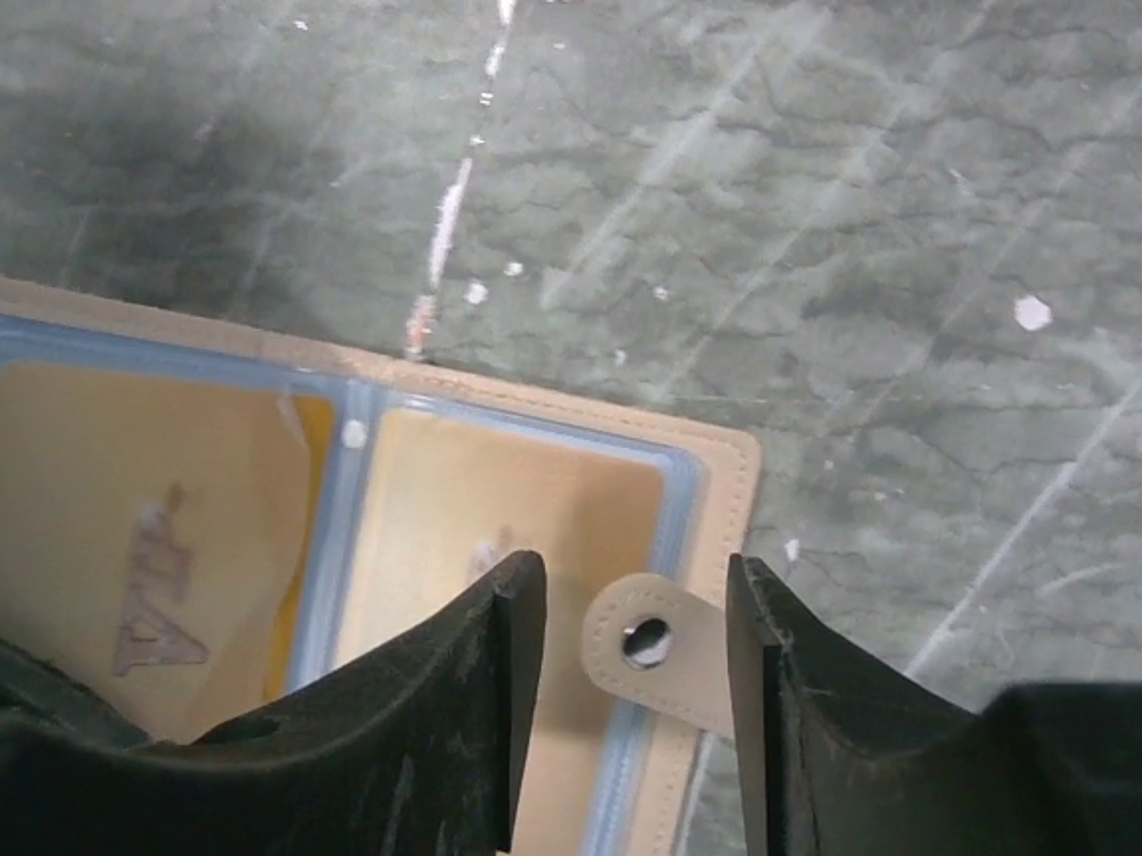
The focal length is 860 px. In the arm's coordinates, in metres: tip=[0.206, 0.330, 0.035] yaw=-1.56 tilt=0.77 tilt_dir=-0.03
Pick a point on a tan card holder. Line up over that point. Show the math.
Tan card holder: pixel (714, 466)
Spot straight below the gripper: (635, 552)
Gap right in the picture: about 0.016 m
Gap up in the picture: about 0.017 m
Picture right, in the arm's axes = (cos(yaw), sin(yaw)) = (cos(-1.56), sin(-1.56)) = (0.011, -1.000)
Picture up, in the arm's axes = (-sin(yaw), cos(yaw)) = (1.000, 0.011)
Move = gap right * picture right + gap up * picture up = 0.016 * (0.011, -1.000) + 0.017 * (1.000, 0.011) = (0.017, -0.016) m
New position = tip + move = (0.206, 0.330) + (0.017, -0.016) = (0.223, 0.314) m
Length of the move = sqrt(0.017^2 + (-0.016)^2) = 0.023 m
Lined up before moving (within 0.02 m)? 0.023 >= 0.02, so no
